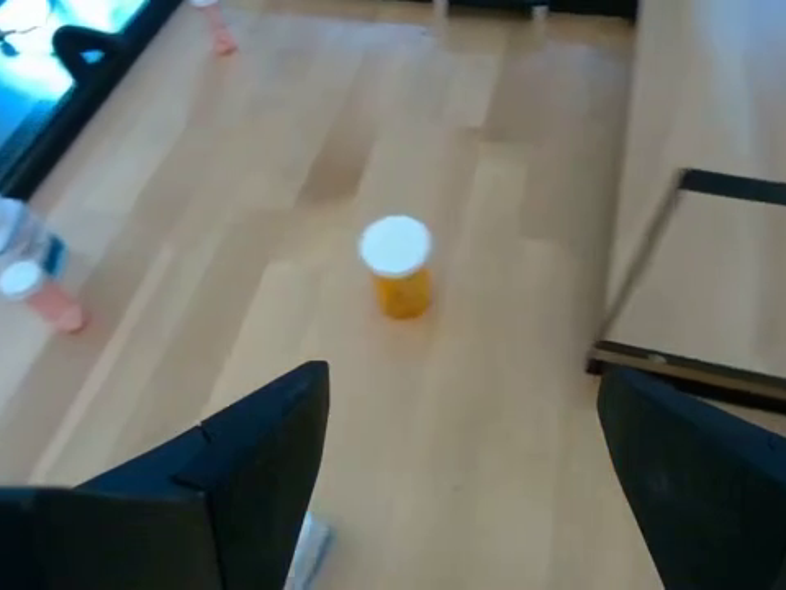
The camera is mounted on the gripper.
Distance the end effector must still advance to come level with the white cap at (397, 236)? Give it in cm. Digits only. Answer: 24
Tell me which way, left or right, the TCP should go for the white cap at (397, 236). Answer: left
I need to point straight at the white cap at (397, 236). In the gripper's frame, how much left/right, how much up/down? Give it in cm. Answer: left by 2, down by 2
